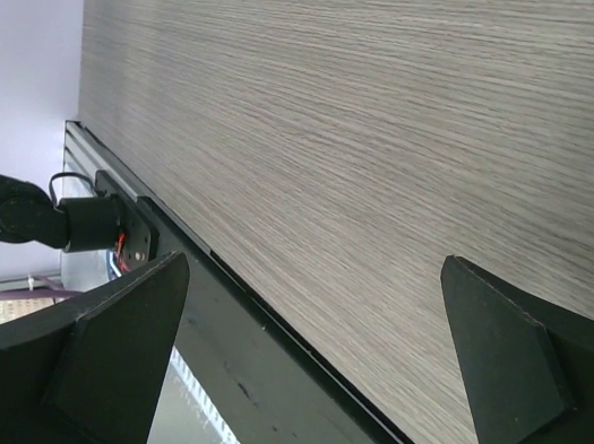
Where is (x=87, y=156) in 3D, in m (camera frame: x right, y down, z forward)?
(-0.305, -0.096, 0.657)

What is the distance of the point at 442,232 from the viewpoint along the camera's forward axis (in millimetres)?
202

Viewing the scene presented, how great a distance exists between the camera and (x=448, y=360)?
20.5cm

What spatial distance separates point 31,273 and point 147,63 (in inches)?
21.91

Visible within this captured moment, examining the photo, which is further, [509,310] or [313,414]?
[313,414]

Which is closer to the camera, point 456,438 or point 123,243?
point 456,438

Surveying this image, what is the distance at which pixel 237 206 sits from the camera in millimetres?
343

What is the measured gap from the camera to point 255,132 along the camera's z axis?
0.32 m

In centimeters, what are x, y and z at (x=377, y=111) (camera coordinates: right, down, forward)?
(4.2, -5.8, 22.7)

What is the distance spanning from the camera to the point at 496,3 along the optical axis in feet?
0.57

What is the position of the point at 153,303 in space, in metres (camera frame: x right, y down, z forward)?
(-0.038, 0.022, 0.121)

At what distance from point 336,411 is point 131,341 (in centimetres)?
19.1

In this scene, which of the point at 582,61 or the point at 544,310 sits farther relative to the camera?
the point at 582,61

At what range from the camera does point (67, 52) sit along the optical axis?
2.274 feet

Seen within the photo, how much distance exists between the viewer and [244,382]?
1.132ft

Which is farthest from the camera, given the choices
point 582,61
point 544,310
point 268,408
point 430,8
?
point 268,408

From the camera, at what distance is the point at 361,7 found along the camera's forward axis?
0.756 feet

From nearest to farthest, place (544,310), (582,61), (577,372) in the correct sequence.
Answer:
(577,372) → (544,310) → (582,61)

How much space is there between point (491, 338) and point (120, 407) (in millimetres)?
88

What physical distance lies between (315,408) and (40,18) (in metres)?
0.68

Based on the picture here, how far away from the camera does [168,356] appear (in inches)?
5.25

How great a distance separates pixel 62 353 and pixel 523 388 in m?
0.09

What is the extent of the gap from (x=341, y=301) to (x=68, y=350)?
0.19 metres
